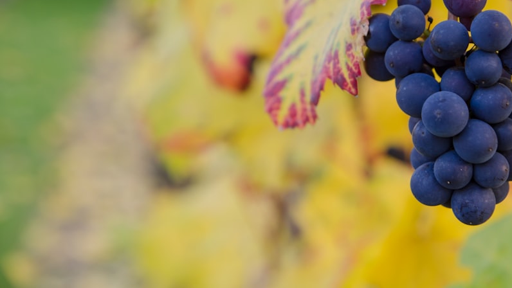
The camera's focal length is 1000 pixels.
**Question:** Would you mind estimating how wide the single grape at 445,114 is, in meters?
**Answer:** 0.013 m

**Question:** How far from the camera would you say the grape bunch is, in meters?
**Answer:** 0.280 m

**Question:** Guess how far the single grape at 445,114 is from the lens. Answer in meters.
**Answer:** 0.270 m

